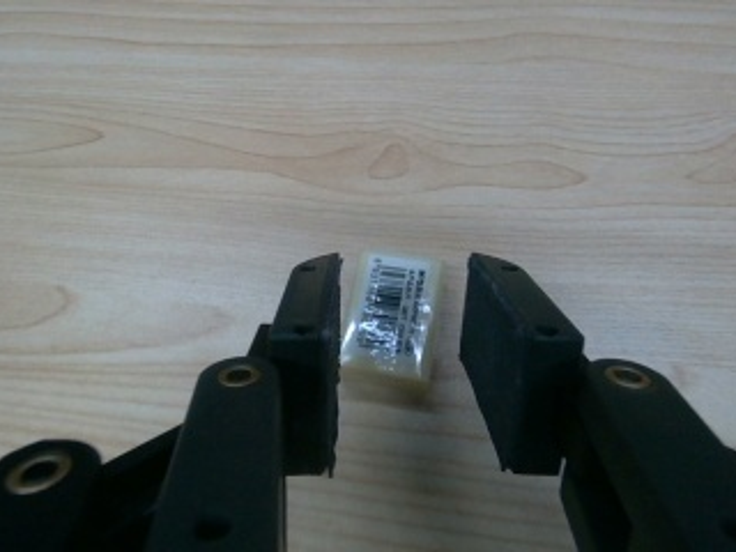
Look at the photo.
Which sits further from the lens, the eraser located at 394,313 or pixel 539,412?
eraser located at 394,313
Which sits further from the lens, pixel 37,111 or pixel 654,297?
pixel 37,111
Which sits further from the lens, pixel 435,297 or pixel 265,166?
pixel 265,166
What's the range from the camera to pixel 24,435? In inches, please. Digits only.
5.0
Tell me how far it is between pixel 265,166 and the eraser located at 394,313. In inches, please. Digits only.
2.9
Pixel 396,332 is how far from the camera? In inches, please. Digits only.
4.7
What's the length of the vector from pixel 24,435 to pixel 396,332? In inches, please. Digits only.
4.0
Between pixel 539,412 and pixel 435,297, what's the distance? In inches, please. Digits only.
2.0
